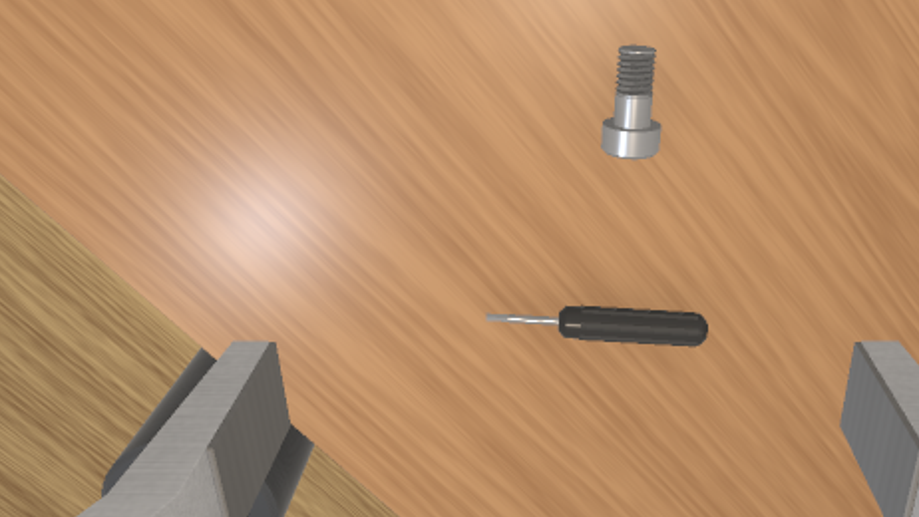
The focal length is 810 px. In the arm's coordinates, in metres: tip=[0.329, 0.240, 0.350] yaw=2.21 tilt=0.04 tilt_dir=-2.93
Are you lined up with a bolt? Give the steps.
Bolt: pixel (633, 108)
Going straight down, the gripper lands at: (552, 23)
Offset right in the image ~ 0.033 m
Offset up in the image ~ -0.032 m
Image right, in the arm's axes = (cos(yaw), sin(yaw)) = (cos(2.21), sin(2.21)) = (-0.597, 0.803)
Image up, in the arm's axes = (-sin(yaw), cos(yaw)) = (-0.803, -0.597)
Move = offset right * image right + offset up * image up = 0.033 * (-0.597, 0.803) + (-0.032) * (-0.803, -0.597) = (0.006, 0.046) m
New position = tip + move = (0.329, 0.240) + (0.006, 0.046) = (0.335, 0.286) m
Distance to move = sqrt(0.006**2 + 0.046**2) = 0.046 m
Lined up (within 0.02 m)? 0.046 >= 0.02, so no
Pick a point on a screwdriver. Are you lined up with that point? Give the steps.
Screwdriver: pixel (621, 325)
Going straight down, the gripper lands at: (552, 23)
Offset right in the image ~ 0.031 m
Offset up in the image ~ -0.135 m
Image right, in the arm's axes = (cos(yaw), sin(yaw)) = (cos(2.21), sin(2.21)) = (-0.597, 0.803)
Image up, in the arm's axes = (-sin(yaw), cos(yaw)) = (-0.803, -0.597)
Move = offset right * image right + offset up * image up = 0.031 * (-0.597, 0.803) + (-0.135) * (-0.803, -0.597) = (0.090, 0.105) m
New position = tip + move = (0.329, 0.240) + (0.090, 0.105) = (0.419, 0.345) m
Distance to move = sqrt(0.090**2 + 0.105**2) = 0.138 m
Lined up (within 0.02 m)? 0.138 >= 0.02, so no
